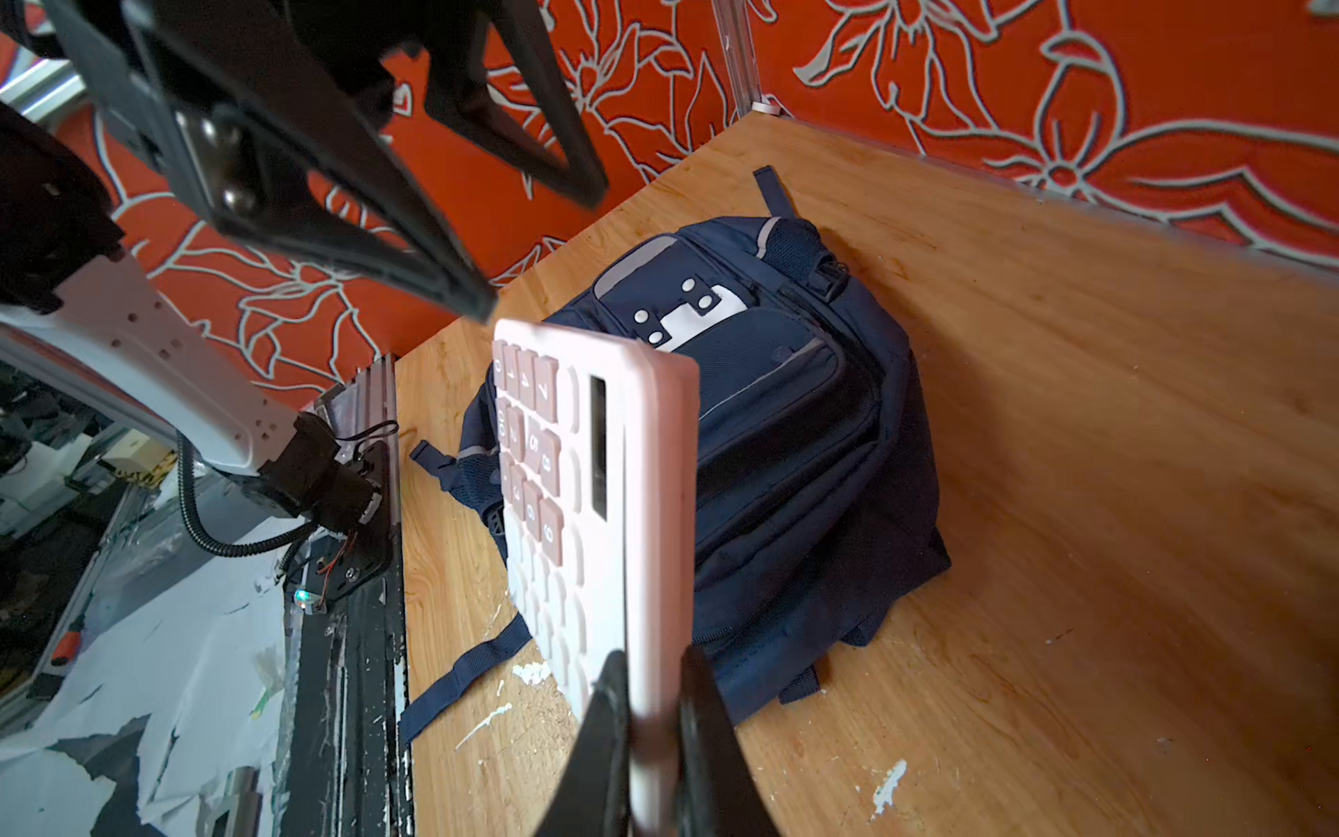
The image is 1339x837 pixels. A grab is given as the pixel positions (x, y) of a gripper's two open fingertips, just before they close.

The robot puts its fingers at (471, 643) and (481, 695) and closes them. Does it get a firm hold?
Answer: Yes

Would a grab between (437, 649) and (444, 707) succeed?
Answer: No

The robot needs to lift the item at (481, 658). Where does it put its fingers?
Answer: [[471, 643], [482, 695]]

